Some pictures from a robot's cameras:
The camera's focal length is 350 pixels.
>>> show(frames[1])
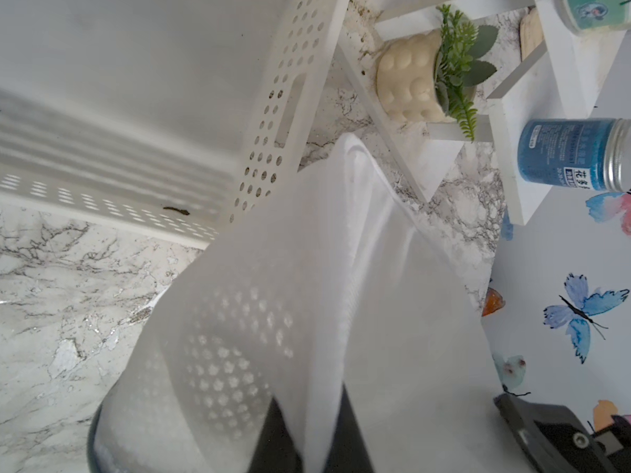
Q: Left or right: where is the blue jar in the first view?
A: Right.
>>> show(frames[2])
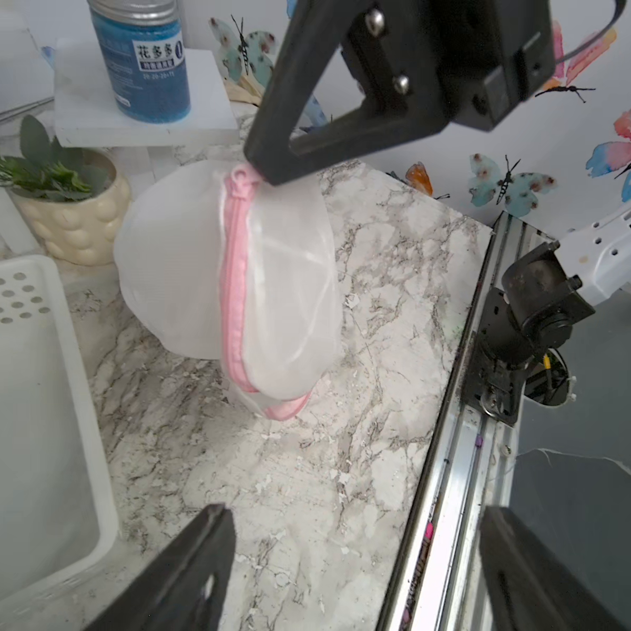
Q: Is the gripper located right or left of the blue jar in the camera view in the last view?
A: Right.
